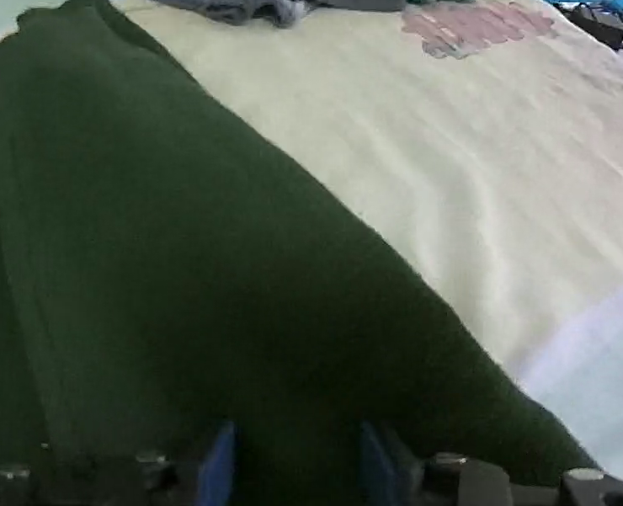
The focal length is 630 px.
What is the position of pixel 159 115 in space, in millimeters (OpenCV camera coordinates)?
(-57, -52, 227)

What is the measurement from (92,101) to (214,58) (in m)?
0.09

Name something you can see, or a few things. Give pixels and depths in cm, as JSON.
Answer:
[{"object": "bed", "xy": [498, 157], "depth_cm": 27.9}, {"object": "plain green cloth", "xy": [35, 242], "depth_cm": 19.5}]

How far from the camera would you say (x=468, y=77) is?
32.7cm

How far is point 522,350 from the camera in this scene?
20.6 centimetres

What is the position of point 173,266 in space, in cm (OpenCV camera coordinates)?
(-4.0, 0.4, 18.3)

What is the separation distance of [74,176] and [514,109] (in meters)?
0.22

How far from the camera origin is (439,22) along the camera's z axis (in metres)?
0.37

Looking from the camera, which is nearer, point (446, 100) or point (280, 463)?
point (280, 463)

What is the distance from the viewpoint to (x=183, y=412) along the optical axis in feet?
0.50

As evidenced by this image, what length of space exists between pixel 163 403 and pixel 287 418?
0.108ft

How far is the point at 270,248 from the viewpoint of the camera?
18.1 centimetres

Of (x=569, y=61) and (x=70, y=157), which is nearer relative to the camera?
(x=70, y=157)

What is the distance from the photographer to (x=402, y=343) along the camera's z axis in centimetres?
15.6

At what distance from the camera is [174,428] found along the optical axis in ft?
0.49

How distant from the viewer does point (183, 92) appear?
9.66 inches

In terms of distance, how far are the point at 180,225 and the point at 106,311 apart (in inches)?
1.38

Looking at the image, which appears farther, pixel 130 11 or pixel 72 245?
pixel 130 11
